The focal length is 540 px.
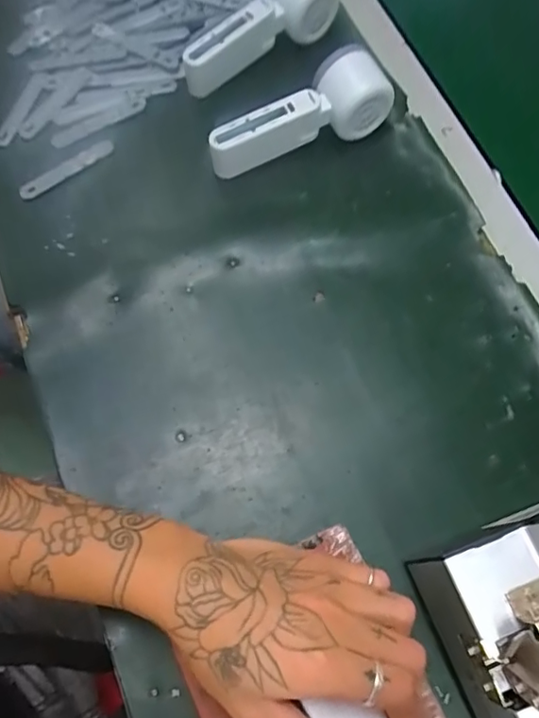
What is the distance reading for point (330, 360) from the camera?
437 millimetres

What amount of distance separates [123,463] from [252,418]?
0.104 metres

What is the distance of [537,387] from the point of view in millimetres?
430

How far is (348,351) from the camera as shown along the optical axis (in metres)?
0.438

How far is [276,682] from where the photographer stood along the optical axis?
0.254 metres

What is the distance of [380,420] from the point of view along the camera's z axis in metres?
0.419

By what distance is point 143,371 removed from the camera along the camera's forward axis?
1.379 feet

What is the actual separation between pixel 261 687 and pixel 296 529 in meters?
0.133

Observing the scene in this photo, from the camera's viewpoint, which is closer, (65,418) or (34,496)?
(34,496)

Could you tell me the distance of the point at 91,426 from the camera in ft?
1.320

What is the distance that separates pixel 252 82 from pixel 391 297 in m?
0.310

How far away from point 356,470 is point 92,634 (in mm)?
329

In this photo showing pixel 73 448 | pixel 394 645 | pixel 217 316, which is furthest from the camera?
pixel 217 316

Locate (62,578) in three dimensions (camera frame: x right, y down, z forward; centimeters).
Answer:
(-11.8, 12.5, 29.3)

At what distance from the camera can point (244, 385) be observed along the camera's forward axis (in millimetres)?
425

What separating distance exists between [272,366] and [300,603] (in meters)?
0.203

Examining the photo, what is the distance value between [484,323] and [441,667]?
0.264 metres

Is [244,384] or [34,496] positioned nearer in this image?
[34,496]

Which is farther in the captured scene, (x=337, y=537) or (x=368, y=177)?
(x=368, y=177)

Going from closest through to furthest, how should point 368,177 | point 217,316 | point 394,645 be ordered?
1. point 394,645
2. point 217,316
3. point 368,177

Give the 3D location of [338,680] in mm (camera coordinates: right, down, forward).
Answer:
(34, 157, 251)

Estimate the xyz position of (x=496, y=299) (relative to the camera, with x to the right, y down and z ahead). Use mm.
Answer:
(188, -48, 456)

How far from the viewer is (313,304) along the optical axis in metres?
0.451
